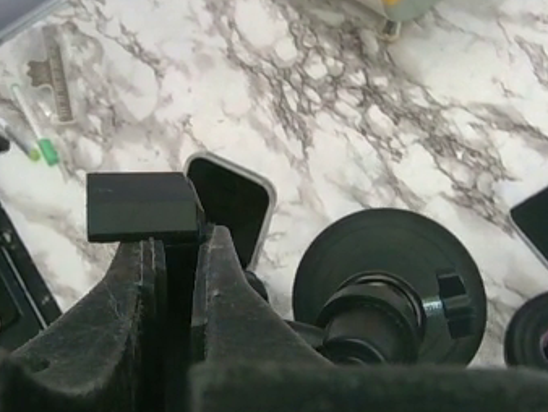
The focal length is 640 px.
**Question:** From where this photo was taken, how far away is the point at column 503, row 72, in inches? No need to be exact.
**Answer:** About 26 inches.

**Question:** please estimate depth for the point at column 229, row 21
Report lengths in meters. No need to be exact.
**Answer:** About 0.72 meters.

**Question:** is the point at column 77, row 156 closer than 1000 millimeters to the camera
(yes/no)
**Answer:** Yes.

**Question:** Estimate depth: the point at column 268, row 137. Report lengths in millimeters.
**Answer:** About 659 millimeters.

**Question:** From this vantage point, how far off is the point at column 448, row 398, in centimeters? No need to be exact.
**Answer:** About 3 centimeters.

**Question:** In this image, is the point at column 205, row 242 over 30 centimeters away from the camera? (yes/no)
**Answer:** No.

